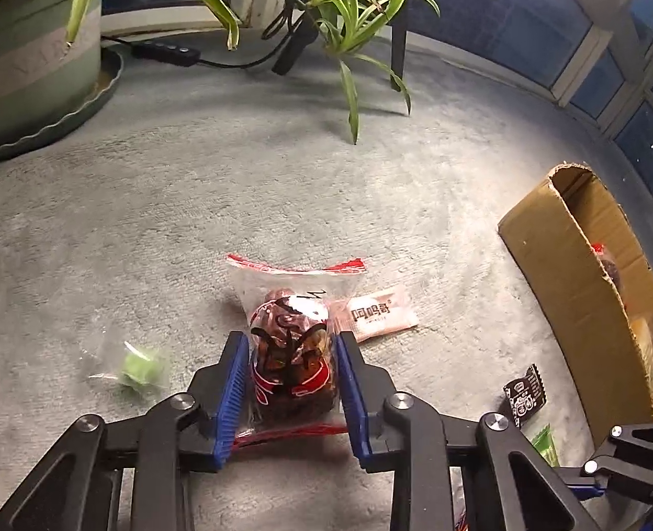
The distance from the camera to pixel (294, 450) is 0.112 m.
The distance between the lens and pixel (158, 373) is 0.109 m.
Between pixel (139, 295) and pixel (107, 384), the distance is 0.042 m.
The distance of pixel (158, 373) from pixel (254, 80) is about 0.231 m.
